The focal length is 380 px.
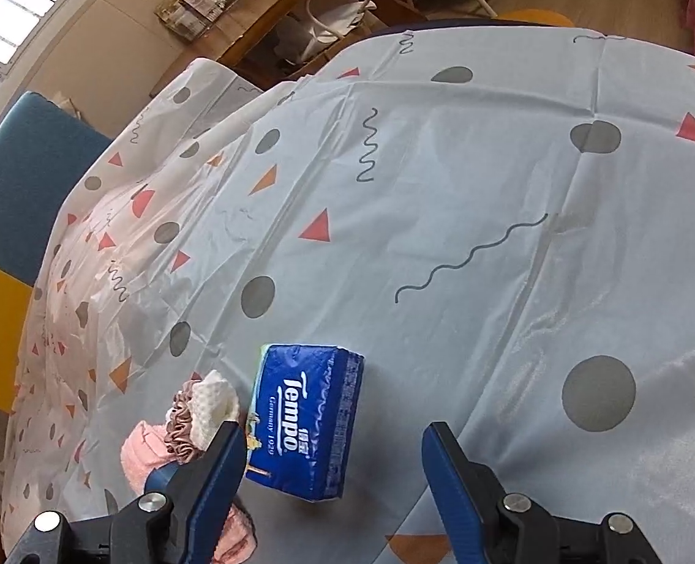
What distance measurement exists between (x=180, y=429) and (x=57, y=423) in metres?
0.515

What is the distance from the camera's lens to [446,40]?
0.868 feet

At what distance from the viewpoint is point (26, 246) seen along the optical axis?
0.617m

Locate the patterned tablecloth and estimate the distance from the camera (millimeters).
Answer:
[526,207], 172 millimeters

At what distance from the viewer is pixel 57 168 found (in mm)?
622

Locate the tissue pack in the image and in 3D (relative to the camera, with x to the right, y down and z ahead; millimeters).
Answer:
[305,421], at (-19, 62, 160)

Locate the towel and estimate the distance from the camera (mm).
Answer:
[140, 451], 213 mm

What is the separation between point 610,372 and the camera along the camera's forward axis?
12.1 centimetres

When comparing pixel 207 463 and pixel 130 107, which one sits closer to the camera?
pixel 207 463

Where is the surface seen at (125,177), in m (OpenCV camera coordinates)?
(-0.358, -0.183, 0.523)

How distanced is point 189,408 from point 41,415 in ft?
2.109

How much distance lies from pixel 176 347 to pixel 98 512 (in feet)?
0.698

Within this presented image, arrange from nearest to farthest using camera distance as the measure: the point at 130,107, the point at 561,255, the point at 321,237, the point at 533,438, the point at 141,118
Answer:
the point at 533,438 < the point at 561,255 < the point at 321,237 < the point at 141,118 < the point at 130,107

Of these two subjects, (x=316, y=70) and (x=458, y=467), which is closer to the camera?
(x=458, y=467)

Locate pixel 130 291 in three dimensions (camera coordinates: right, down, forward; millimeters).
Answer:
(-213, 4, 328)

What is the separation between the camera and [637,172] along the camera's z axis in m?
0.142

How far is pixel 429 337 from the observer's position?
0.574 feet

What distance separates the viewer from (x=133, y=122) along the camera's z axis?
52.1 cm

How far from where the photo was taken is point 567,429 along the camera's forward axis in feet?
0.399

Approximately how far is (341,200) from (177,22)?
1.048 m
